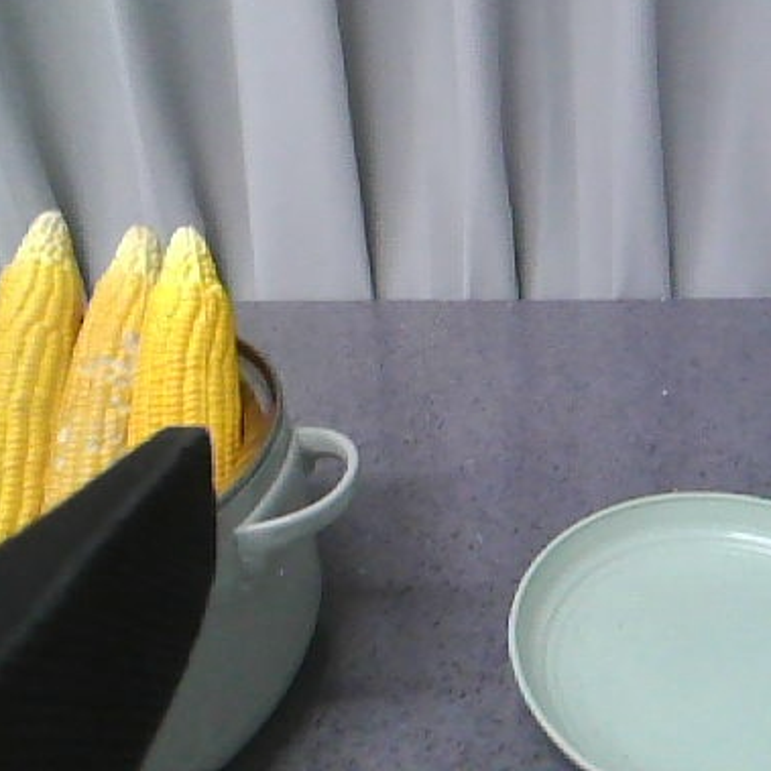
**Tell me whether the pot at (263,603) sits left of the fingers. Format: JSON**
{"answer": true}

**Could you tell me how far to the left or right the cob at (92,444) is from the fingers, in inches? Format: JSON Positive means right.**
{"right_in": -7.5}

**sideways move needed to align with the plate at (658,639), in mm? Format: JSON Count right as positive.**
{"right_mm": 72}

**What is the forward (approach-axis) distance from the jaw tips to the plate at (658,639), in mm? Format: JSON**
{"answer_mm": 290}

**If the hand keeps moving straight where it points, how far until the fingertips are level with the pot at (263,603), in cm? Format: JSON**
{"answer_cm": 24.4}

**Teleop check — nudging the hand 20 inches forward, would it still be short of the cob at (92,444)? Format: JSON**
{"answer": false}

